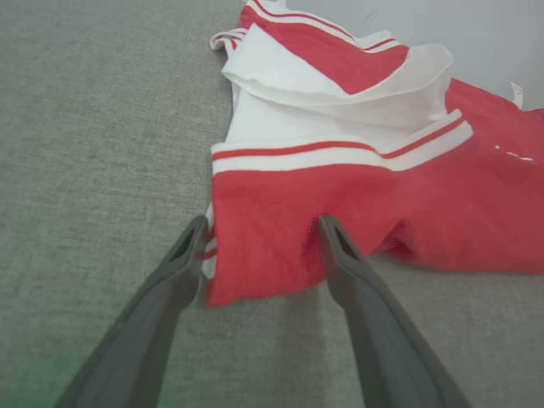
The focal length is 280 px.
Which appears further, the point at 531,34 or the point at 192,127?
the point at 531,34

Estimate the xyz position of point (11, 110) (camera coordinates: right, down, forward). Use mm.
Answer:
(-108, -39, 107)

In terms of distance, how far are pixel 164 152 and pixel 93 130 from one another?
0.03 m

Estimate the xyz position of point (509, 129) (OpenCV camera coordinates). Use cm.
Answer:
(22.5, -7.1, 26.5)

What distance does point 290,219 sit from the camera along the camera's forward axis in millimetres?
115

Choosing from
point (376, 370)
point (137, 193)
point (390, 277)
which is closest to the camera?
point (376, 370)

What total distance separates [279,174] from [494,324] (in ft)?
0.42

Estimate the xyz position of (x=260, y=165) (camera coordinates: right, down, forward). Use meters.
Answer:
(-0.005, -0.017, 0.122)

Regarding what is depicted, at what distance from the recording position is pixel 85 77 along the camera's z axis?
130 mm

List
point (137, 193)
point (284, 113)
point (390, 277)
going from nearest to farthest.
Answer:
1. point (137, 193)
2. point (390, 277)
3. point (284, 113)

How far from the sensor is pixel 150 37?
168mm

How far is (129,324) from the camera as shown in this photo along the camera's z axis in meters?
0.06

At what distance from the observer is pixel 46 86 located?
0.12 m

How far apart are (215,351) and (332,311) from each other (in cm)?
4.7

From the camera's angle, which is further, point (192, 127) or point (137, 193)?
point (192, 127)

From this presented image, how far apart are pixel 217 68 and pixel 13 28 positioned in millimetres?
110

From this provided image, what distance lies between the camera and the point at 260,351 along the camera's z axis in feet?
0.30

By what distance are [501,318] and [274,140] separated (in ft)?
0.47

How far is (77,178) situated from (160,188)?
3.0cm

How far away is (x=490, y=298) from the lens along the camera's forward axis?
0.14 meters

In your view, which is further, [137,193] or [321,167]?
[321,167]

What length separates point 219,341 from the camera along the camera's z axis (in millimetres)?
89

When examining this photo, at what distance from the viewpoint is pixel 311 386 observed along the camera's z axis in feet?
0.30
